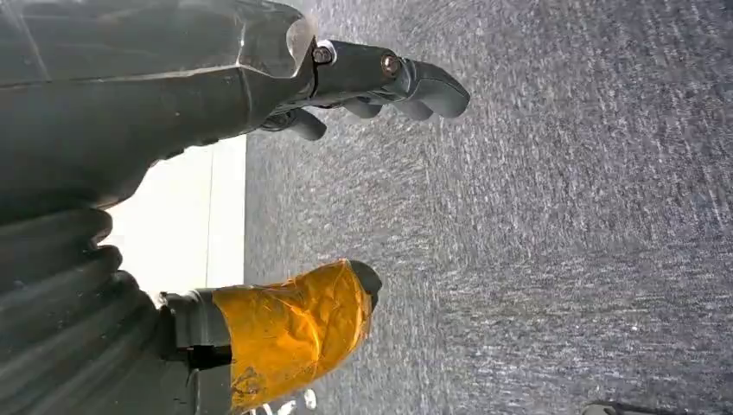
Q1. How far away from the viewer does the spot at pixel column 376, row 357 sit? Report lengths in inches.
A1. About 25.7 inches

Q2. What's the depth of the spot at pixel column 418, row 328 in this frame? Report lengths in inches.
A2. About 23.1 inches

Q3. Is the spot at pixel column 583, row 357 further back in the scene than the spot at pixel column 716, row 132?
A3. Yes

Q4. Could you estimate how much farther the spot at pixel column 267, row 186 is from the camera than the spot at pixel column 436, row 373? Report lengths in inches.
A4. About 14.7 inches

